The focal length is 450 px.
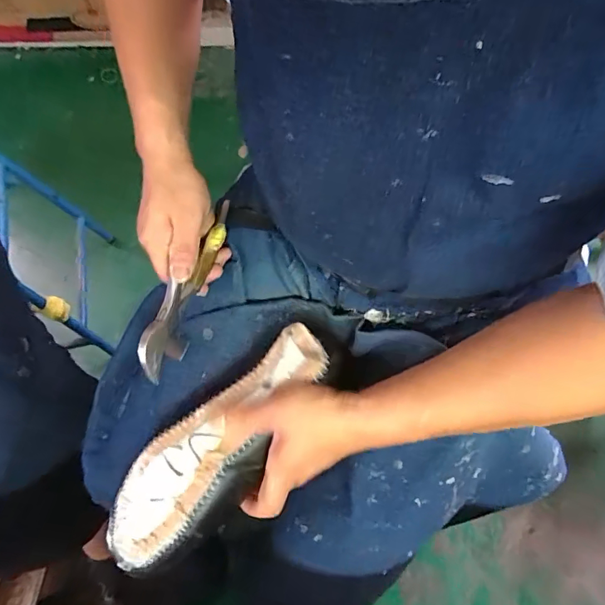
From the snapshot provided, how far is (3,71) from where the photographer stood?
1.197m

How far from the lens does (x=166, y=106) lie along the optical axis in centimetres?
39.1

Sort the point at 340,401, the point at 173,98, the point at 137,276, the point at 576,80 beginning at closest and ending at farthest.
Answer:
the point at 576,80, the point at 340,401, the point at 173,98, the point at 137,276

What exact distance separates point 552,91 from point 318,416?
0.842ft

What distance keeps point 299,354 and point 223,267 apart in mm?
125

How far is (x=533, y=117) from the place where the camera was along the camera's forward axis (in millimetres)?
209

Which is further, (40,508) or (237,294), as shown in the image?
(40,508)

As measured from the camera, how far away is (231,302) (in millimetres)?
439

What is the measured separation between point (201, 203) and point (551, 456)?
1.359 feet

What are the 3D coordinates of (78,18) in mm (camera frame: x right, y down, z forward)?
(-540, -685, 1081)

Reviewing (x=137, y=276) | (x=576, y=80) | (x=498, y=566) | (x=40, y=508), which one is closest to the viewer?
(x=576, y=80)

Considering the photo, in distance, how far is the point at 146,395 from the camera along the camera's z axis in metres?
0.436

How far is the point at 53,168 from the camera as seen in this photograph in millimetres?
1158

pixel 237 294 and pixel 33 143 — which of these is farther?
pixel 33 143

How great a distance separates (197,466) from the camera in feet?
1.208

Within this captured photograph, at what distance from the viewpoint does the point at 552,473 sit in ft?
1.479

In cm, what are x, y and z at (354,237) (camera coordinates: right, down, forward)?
(3.8, -4.8, 33.0)

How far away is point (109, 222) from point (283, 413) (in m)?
1.038

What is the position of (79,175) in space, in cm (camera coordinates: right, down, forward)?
(-58.8, -33.4, 117.8)

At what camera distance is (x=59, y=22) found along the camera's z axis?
3.587 ft

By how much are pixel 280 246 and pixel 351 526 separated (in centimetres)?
26.4

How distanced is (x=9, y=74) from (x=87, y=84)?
0.219 metres

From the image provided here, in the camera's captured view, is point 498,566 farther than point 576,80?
Yes
